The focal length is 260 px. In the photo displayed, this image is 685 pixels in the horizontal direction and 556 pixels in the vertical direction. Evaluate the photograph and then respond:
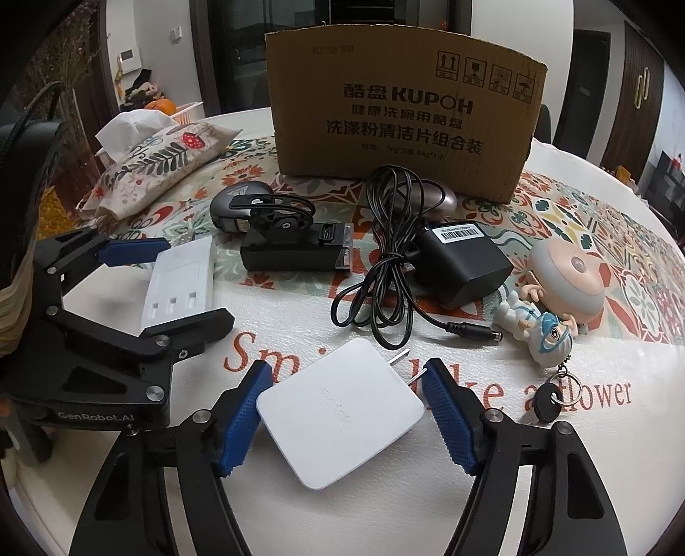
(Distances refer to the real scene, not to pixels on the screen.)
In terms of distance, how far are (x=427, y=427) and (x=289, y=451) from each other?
6.2cm

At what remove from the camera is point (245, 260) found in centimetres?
15.5

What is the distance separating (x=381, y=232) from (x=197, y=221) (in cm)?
16.4

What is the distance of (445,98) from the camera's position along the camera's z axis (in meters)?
0.147

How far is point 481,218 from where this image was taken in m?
0.198

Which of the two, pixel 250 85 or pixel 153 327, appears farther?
pixel 250 85

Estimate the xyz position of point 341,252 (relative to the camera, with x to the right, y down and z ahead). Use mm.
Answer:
(-3, -24, 147)

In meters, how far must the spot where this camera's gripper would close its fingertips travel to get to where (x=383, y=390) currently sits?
0.038

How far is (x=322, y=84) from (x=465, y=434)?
0.231 m

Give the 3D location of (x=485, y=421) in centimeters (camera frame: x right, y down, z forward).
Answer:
(4.4, 4.0, 6.9)

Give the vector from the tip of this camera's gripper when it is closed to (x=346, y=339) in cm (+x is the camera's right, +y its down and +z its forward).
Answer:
(-0.1, -1.4, 0.4)

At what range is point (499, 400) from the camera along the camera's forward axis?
0.355 ft

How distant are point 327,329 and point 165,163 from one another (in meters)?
0.282

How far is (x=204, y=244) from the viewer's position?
15.8cm

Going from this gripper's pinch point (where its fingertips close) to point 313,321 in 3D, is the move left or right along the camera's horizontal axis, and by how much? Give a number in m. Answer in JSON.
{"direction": "left", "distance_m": 0.019}

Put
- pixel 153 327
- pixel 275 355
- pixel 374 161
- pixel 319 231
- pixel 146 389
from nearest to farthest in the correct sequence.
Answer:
pixel 146 389 < pixel 153 327 < pixel 275 355 < pixel 319 231 < pixel 374 161

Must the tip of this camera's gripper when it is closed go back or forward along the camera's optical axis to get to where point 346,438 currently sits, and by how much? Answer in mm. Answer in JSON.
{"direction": "back", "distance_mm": 47}

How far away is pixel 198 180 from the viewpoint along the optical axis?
263 mm

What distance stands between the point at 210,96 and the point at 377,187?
1.814 m

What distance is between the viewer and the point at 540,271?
5.29 inches

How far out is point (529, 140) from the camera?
15.1 centimetres

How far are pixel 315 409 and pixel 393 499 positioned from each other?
54 mm

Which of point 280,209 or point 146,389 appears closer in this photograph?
point 146,389

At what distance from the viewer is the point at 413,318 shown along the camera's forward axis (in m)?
0.131

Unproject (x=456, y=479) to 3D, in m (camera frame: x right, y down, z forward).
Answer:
(0.048, 0.081, 0.088)

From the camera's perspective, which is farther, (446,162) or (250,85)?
(250,85)

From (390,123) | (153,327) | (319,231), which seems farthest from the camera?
(390,123)
